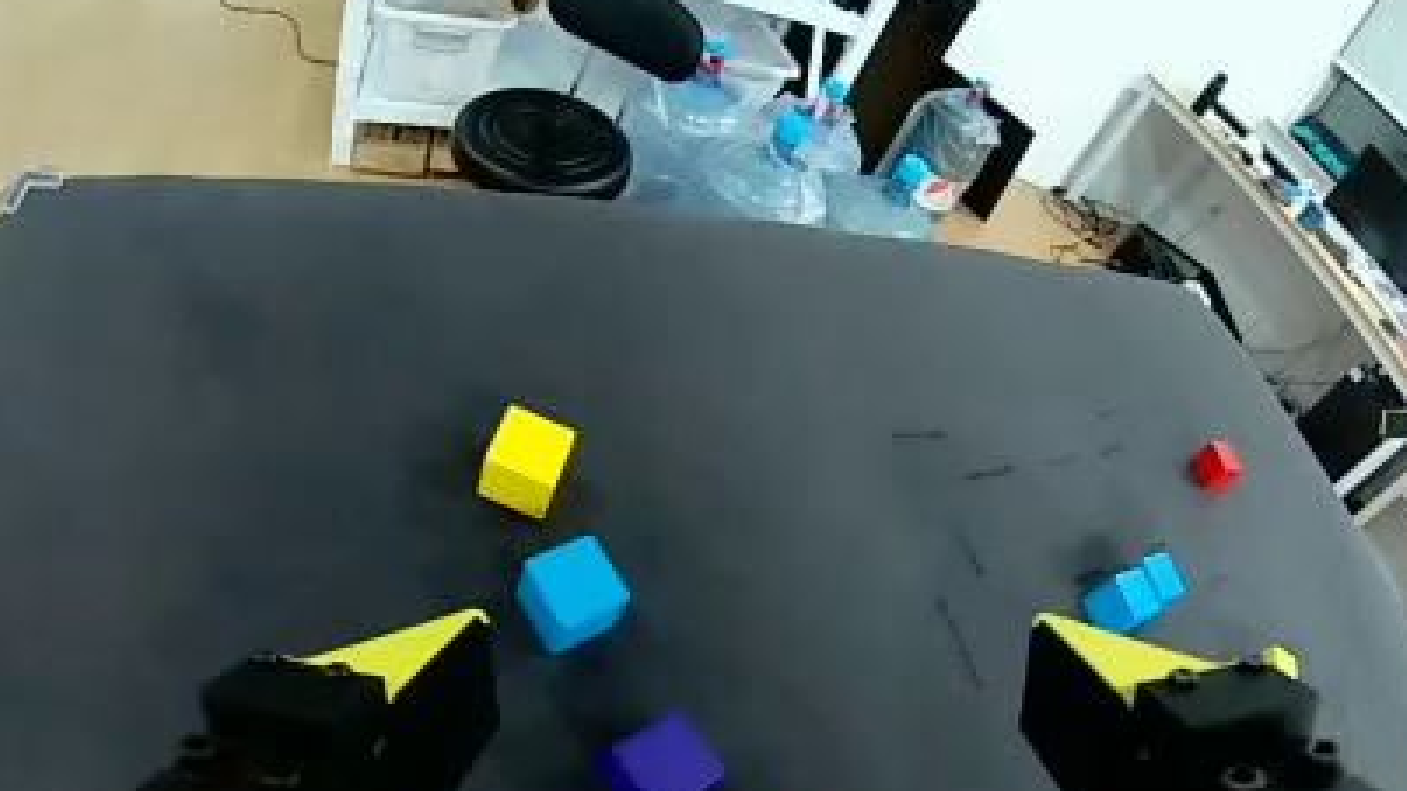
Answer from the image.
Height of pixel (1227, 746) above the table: 0.225m
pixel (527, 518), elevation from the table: 0.000m
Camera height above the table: 0.269m
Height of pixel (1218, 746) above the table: 0.225m
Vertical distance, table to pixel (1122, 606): 0.024m
